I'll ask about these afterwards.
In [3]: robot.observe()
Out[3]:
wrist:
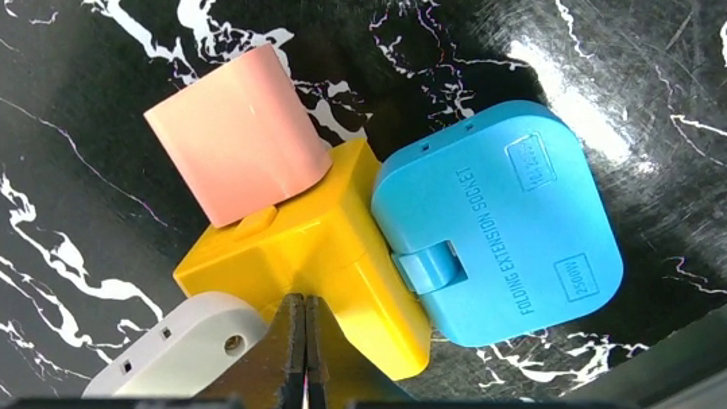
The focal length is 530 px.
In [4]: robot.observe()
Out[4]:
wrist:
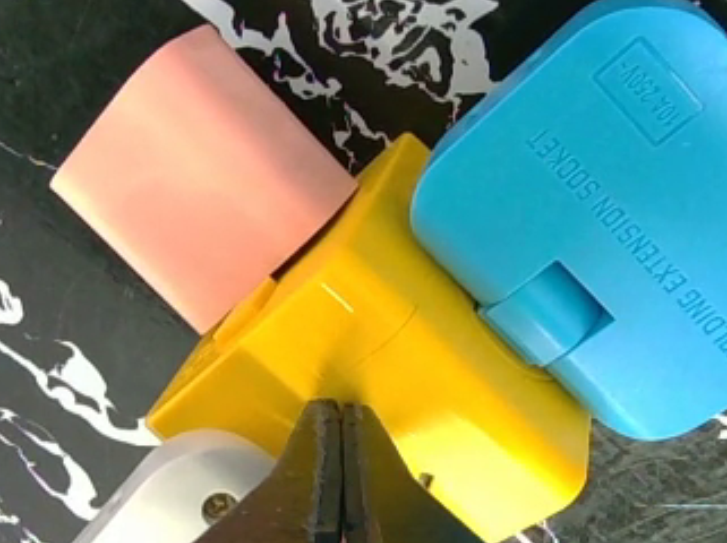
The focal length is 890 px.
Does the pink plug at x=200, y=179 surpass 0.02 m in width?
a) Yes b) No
a)

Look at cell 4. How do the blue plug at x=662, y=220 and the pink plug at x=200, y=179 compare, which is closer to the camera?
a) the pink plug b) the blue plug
b)

